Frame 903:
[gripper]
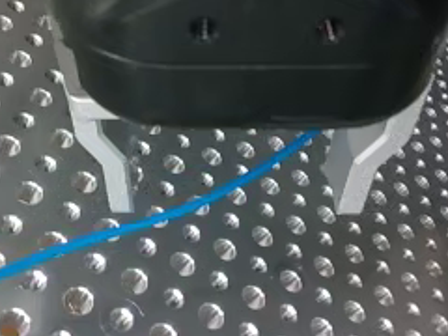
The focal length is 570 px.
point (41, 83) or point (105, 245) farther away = point (41, 83)
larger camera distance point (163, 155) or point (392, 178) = point (392, 178)
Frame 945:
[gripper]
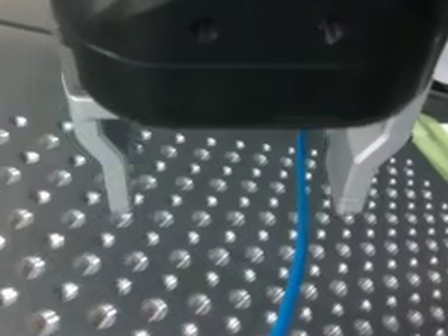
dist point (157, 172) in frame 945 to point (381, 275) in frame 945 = 0.12 metres
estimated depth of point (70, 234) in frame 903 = 0.18 metres
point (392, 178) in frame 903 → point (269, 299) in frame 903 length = 0.12 metres
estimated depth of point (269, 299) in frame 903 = 0.20 metres
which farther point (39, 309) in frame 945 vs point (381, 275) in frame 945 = point (381, 275) in frame 945
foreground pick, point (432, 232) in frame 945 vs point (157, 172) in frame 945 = point (157, 172) in frame 945
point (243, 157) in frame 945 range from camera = 0.30 metres
